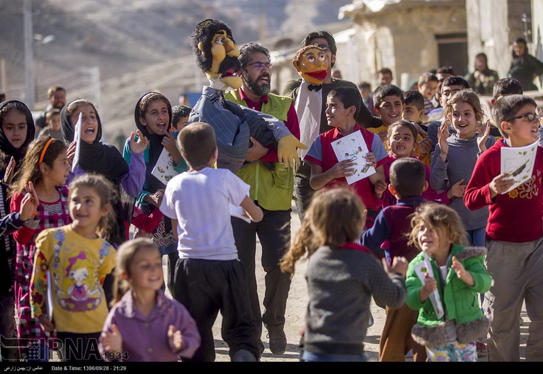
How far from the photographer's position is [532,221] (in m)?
4.98

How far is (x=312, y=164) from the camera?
5898mm

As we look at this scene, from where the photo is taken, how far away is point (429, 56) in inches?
861

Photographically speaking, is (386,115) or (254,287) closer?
(254,287)

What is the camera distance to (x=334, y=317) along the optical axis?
397 centimetres

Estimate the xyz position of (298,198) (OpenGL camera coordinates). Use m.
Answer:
(0.22, -0.10, -6.47)

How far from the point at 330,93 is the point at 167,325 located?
258 centimetres

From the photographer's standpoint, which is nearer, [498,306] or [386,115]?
[498,306]

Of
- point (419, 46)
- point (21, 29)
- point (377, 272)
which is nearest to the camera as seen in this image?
point (377, 272)

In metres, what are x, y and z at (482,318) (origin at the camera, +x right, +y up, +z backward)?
(1.18, -0.74, -4.37)

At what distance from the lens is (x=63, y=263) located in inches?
173

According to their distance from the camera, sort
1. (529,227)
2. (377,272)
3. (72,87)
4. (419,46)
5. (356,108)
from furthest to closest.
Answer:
(72,87), (419,46), (356,108), (529,227), (377,272)

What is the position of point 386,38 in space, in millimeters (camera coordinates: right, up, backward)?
(3229, 4163, -22000)

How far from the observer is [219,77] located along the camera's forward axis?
569cm

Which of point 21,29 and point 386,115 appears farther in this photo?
point 21,29

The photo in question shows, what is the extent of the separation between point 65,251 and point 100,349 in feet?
2.29

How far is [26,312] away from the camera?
15.6 feet

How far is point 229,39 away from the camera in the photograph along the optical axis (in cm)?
575

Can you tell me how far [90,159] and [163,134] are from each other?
0.61m

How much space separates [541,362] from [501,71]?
12945mm

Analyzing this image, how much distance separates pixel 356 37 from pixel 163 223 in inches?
784

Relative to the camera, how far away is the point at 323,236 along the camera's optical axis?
13.5 ft

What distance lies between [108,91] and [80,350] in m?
64.7
